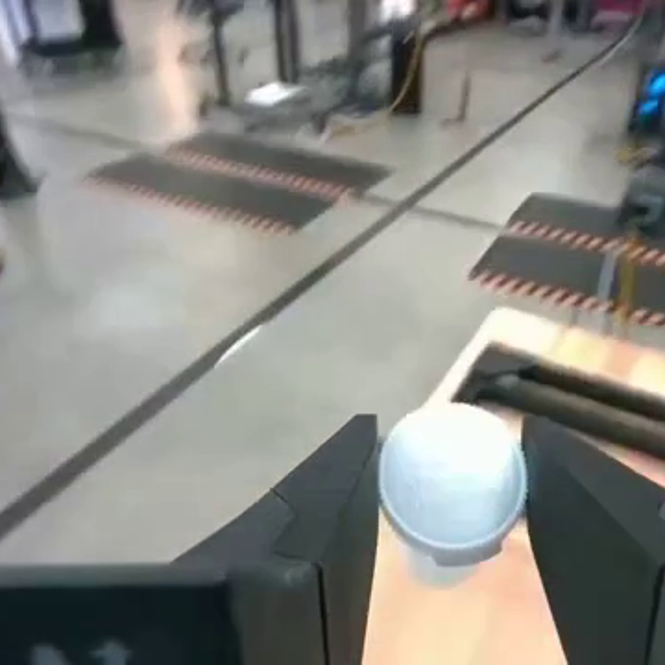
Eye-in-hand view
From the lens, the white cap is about 10 centimetres away.
